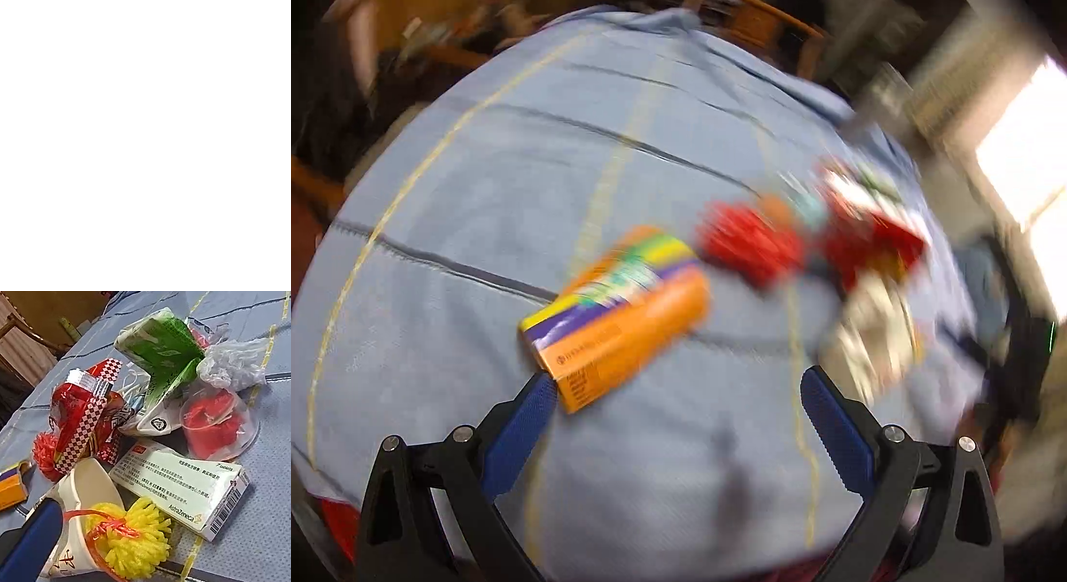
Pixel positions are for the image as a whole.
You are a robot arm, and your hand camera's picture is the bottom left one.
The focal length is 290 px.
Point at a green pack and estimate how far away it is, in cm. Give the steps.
Position in the image: (165, 353)
Opposite edges: (143, 318), (178, 388)
Span in the image = √((178 - 143)² + (388 - 318)²) = 78 px
True span ≈ 5.8 cm
Distance from the camera = focal length × true span / span in the image = 290 × 5.8 / 78 = 21.6 cm
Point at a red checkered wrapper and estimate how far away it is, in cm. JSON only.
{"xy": [86, 418], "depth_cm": 17.2}
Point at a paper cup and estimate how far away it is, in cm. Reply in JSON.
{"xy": [72, 538], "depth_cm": 15.9}
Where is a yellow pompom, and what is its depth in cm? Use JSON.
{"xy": [139, 545], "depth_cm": 13.9}
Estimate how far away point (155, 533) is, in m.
0.145
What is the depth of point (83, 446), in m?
0.178
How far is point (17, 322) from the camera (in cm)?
108.8
